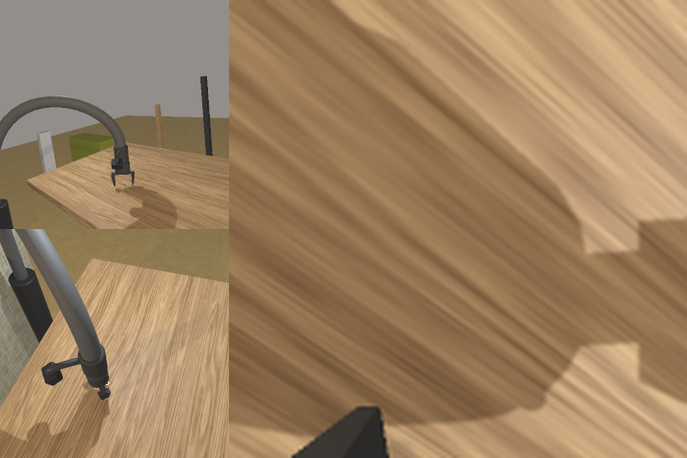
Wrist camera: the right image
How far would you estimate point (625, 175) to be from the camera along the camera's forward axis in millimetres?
121

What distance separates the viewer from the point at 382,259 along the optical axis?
0.13 metres

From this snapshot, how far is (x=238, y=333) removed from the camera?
0.14 m

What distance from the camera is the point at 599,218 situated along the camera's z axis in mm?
125

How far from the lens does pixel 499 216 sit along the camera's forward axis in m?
0.13

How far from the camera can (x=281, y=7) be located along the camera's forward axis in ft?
0.40

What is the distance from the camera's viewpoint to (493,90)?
0.12 m

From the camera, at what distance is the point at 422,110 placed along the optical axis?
0.403 feet
